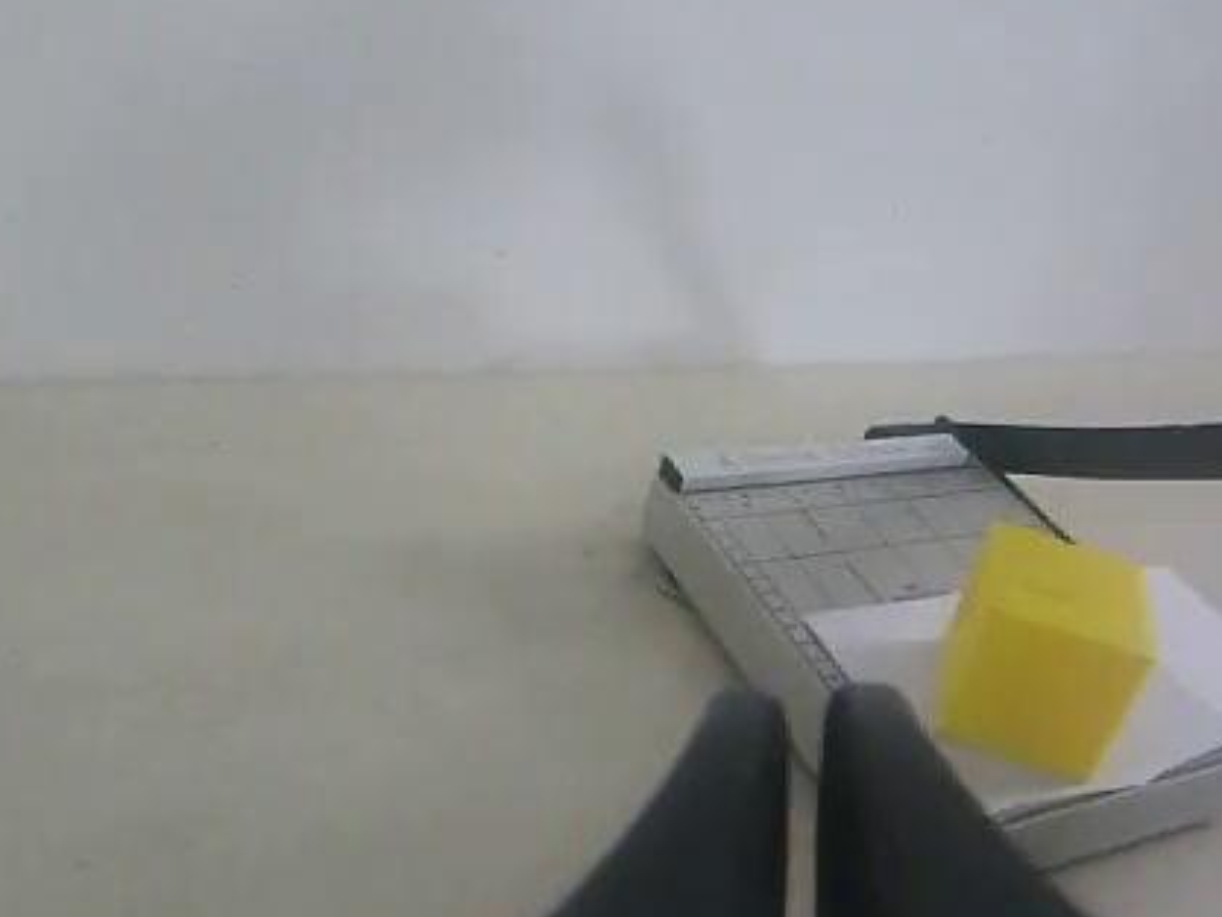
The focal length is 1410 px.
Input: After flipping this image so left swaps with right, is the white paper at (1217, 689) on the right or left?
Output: Left
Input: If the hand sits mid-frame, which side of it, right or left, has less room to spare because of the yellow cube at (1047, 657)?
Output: Right
